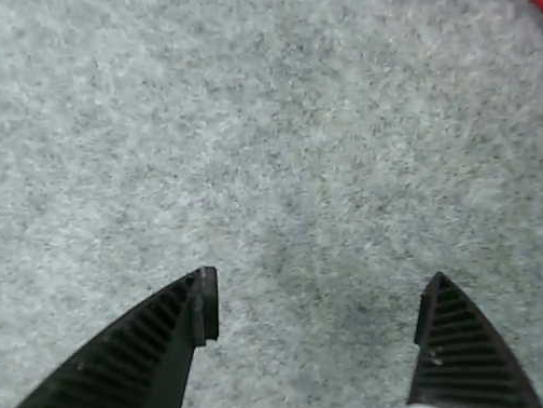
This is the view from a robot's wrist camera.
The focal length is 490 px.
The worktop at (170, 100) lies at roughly 0.14 meters from the camera.
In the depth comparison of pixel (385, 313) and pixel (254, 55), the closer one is pixel (254, 55).
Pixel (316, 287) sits 0.15 meters from the camera.
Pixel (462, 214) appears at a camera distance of 0.15 meters.
